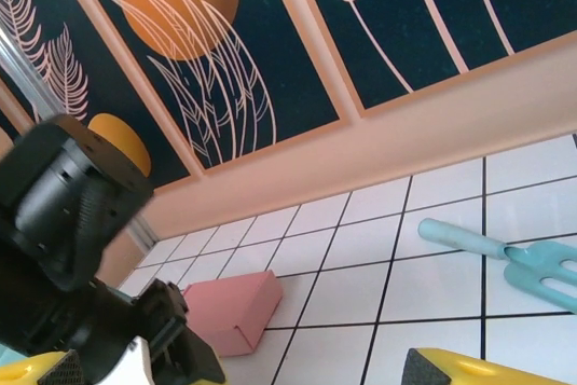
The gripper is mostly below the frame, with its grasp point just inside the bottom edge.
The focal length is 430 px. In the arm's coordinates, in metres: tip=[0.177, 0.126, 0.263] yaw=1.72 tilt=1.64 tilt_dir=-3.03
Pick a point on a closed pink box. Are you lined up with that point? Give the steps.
Closed pink box: at (230, 310)
Where the gripper would land if it went straight down: below the picture
Error right in the picture ≈ -0.127 m
Error up in the picture ≈ 0.373 m
Picture right, in the arm's axes = (cos(yaw), sin(yaw)) = (cos(1.72), sin(1.72)) = (-0.149, 0.989)
Picture up, in the arm's axes = (-sin(yaw), cos(yaw)) = (-0.989, -0.149)
Move = error right * picture right + error up * picture up = -0.127 * (-0.149, 0.989) + 0.373 * (-0.989, -0.149) = (-0.350, -0.181) m
Goal = tip + move = (0.177, 0.126) + (-0.350, -0.181) = (-0.173, -0.055) m
Length of the move = sqrt((-0.350)^2 + (-0.181)^2) = 0.394 m
Lined up (within 0.02 m)? 0.394 >= 0.02, so no
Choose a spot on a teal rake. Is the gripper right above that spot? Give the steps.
Teal rake: at (507, 256)
Where the gripper would land if it went straight down: below the picture
Error right in the picture ≈ 0.163 m
Error up in the picture ≈ 0.292 m
Picture right, in the arm's axes = (cos(yaw), sin(yaw)) = (cos(1.72), sin(1.72)) = (-0.149, 0.989)
Picture up, in the arm's axes = (-sin(yaw), cos(yaw)) = (-0.989, -0.149)
Move = error right * picture right + error up * picture up = 0.163 * (-0.149, 0.989) + 0.292 * (-0.989, -0.149) = (-0.313, 0.118) m
Goal = tip + move = (0.177, 0.126) + (-0.313, 0.118) = (-0.136, 0.244) m
Length of the move = sqrt((-0.313)^2 + 0.118^2) = 0.335 m
Lined up (within 0.02 m)? 0.335 >= 0.02, so no
